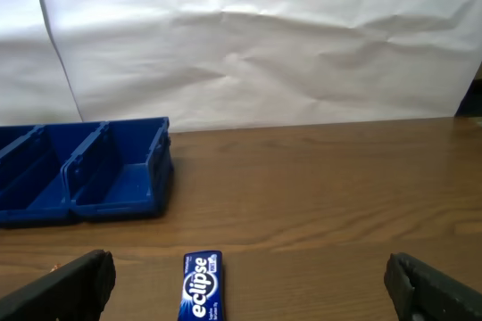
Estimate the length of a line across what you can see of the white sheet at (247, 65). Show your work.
True span ~ 80.3 cm
Endpoints: (66, 65), (479, 65)
Span in pixels = 479 - 66 = 413 px
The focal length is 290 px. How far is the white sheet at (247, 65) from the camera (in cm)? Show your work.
Depth = focal length * true span / span in pixels = 290 * 80.3 / 413 = 56.4 cm
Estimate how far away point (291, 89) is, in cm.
58.7
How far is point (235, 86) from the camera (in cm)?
57.2
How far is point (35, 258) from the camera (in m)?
0.325
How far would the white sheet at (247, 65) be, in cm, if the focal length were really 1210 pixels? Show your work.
Depth = focal length * true span / span in pixels = 1210 * 80.3 / 413 = 235.3 cm
